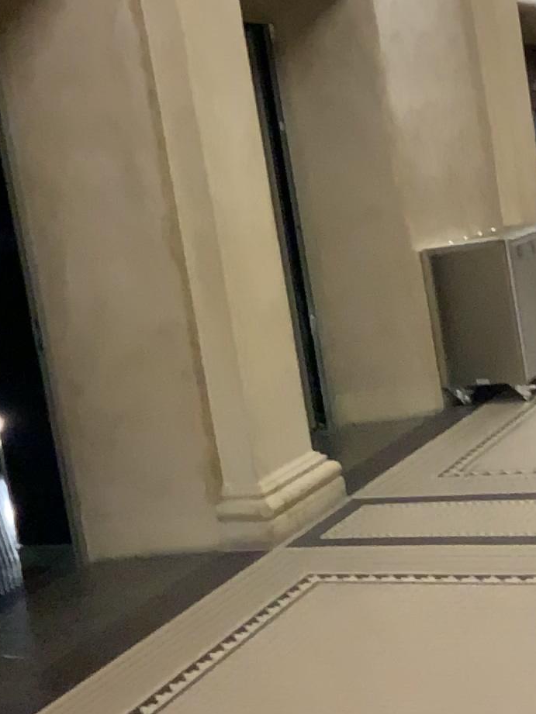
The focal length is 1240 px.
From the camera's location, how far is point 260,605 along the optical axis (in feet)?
14.8

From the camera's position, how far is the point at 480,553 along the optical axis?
468 cm

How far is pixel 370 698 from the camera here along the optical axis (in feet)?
11.7

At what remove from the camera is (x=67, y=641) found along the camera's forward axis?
4.51 metres
